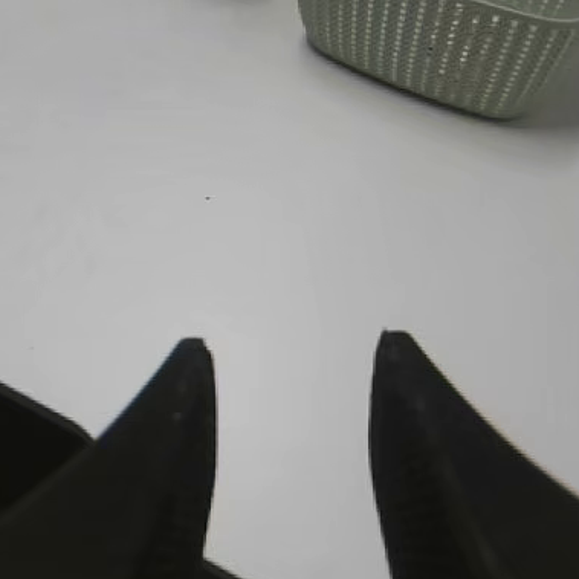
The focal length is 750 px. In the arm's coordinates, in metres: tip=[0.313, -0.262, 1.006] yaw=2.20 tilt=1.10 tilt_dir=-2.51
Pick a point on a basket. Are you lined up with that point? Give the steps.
Basket: at (460, 2)
Spot straight below the gripper: below the image
Offset right in the image ≈ 0.099 m
Offset up in the image ≈ 0.316 m
Image right, in the arm's axes = (cos(yaw), sin(yaw)) = (cos(2.20), sin(2.20)) = (-0.589, 0.808)
Image up, in the arm's axes = (-sin(yaw), cos(yaw)) = (-0.808, -0.589)
Move = offset right × image right + offset up × image up = 0.099 × (-0.589, 0.808) + 0.316 × (-0.808, -0.589) = (-0.314, -0.106) m
Goal = tip + move = (0.313, -0.262) + (-0.314, -0.106) = (-0.001, -0.368) m
Distance to move = √((-0.314)² + (-0.106)²) = 0.331 m
Lined up (within 0.02 m)? 0.331 ≥ 0.02, so no
